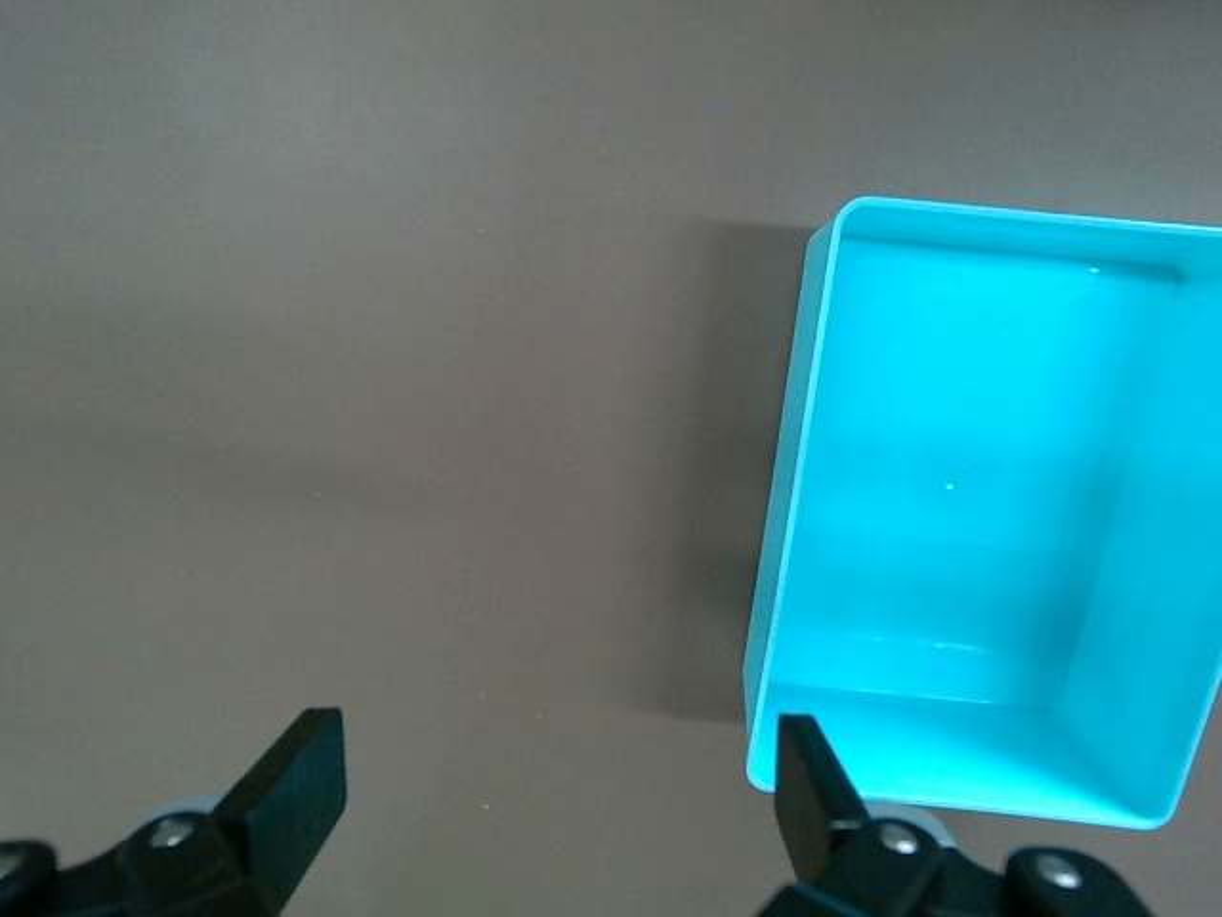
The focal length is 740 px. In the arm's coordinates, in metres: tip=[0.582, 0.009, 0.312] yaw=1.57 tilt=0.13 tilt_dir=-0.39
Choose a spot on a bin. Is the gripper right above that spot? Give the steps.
Bin: pixel (974, 516)
Going straight down, the gripper lands at: (618, 439)
Error right in the picture ≈ 0.227 m
Error up in the picture ≈ -0.051 m
Picture right, in the arm's axes = (cos(yaw), sin(yaw)) = (cos(1.57), sin(1.57)) = (0.001, 1.000)
Picture up, in the arm's axes = (-sin(yaw), cos(yaw)) = (-1.000, 0.001)
Move = error right × picture right + error up × picture up = 0.227 × (0.001, 1.000) + (-0.051) × (-1.000, 0.001) = (0.051, 0.227) m
Target = tip + move = (0.582, 0.009) + (0.051, 0.227) = (0.633, 0.236) m
Length of the move = √(0.051² + 0.227²) = 0.233 m
Lined up (within 0.02 m)? 0.233 ≥ 0.02, so no
